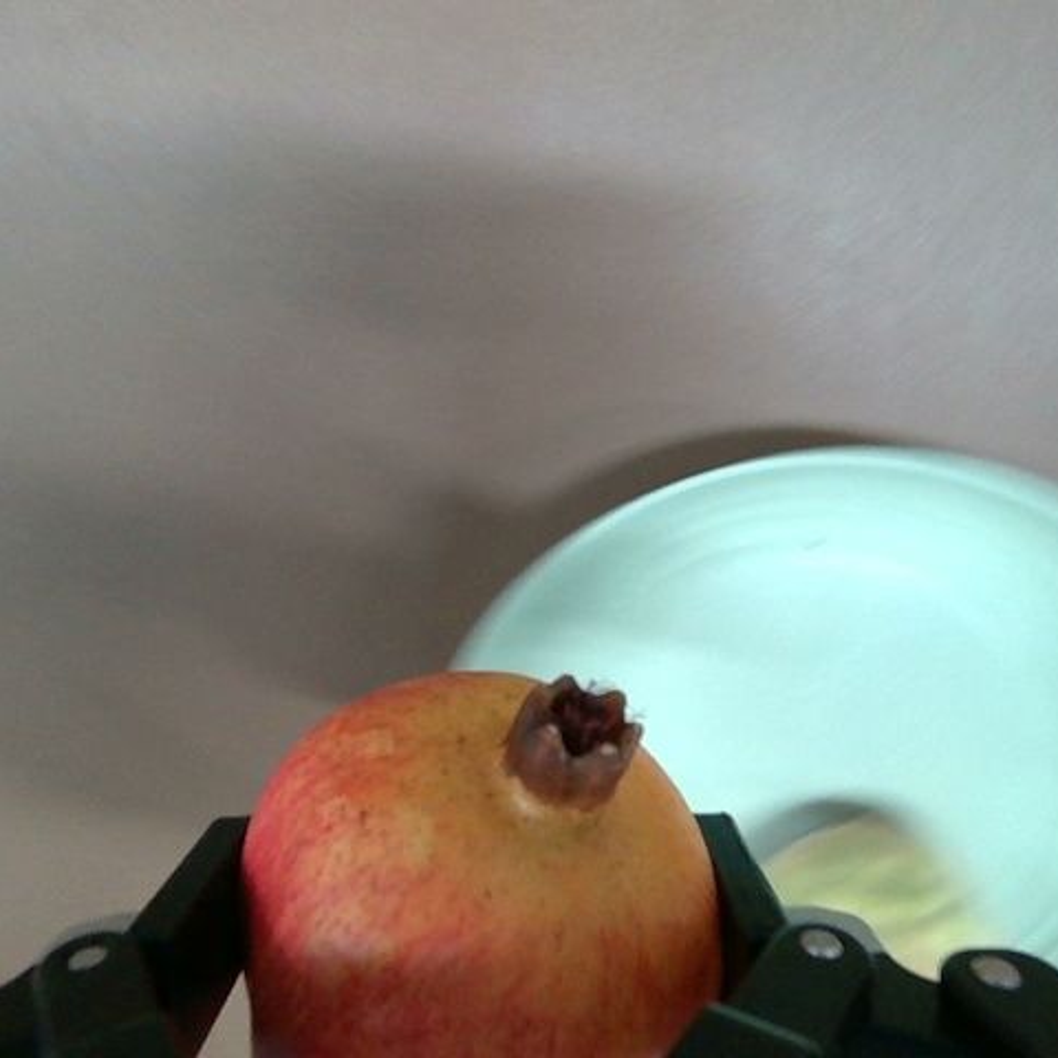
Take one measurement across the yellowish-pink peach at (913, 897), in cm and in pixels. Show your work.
Physical size ~ 6.9 cm
Endpoints: (794, 840), (988, 934)
Size in pixels = sqrt((988 - 794)**2 + (934 - 840)**2) = 216 px
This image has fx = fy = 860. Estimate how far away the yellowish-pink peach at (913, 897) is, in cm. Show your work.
Distance = focal length * physical size / size in pixels = 860 * 6.9 / 216 = 27.5 cm
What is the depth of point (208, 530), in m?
0.273
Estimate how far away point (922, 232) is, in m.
0.217
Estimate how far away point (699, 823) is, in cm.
14.5
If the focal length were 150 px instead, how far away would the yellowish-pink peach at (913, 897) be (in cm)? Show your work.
Distance = focal length * physical size / size in pixels = 150 * 6.9 / 216 = 4.8 cm
